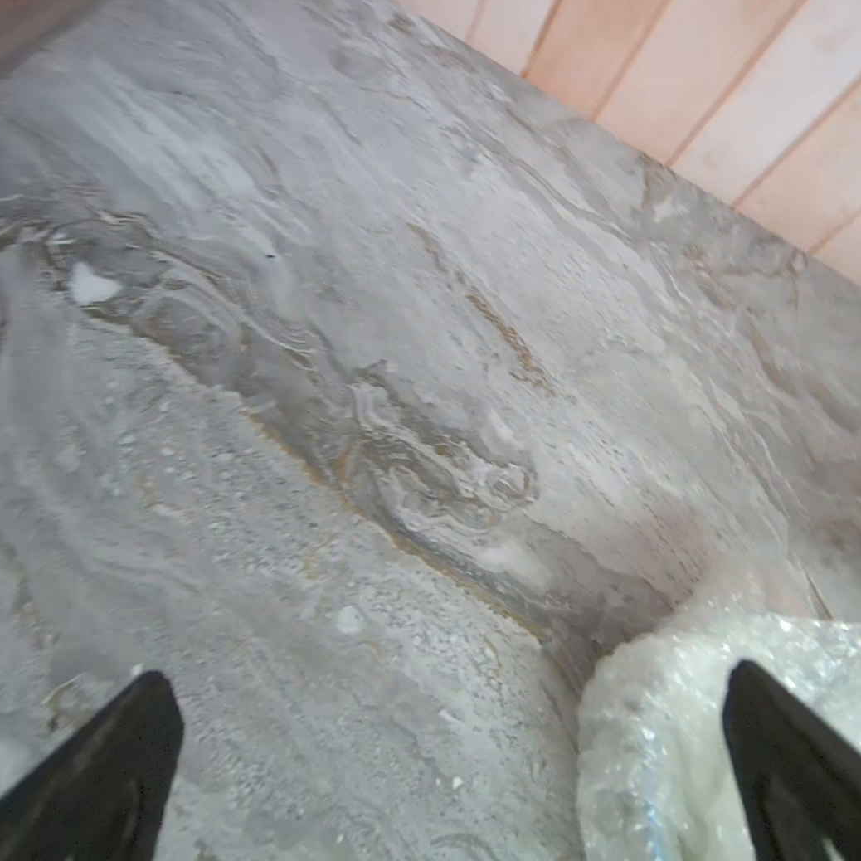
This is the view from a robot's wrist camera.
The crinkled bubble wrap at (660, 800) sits 13.2 cm from the gripper's fingertips.
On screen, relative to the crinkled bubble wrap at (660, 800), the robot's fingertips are higher.
